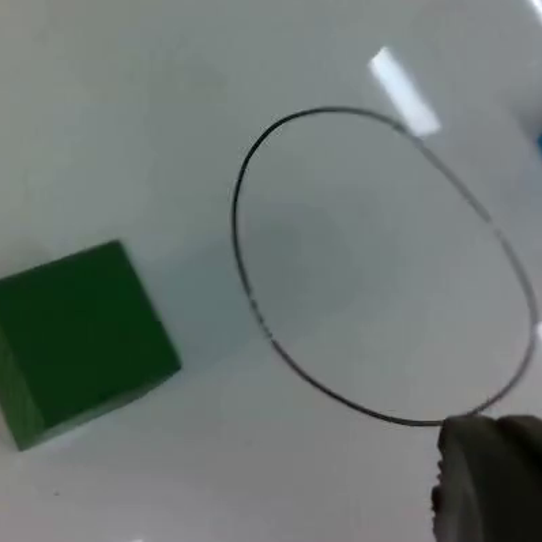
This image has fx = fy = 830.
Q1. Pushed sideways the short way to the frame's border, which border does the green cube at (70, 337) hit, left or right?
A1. left

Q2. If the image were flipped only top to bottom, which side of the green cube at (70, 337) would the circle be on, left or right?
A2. right

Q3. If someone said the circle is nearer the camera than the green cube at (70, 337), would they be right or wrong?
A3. wrong

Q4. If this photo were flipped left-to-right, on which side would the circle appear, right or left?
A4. left

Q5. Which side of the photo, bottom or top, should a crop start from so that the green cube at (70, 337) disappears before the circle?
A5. bottom

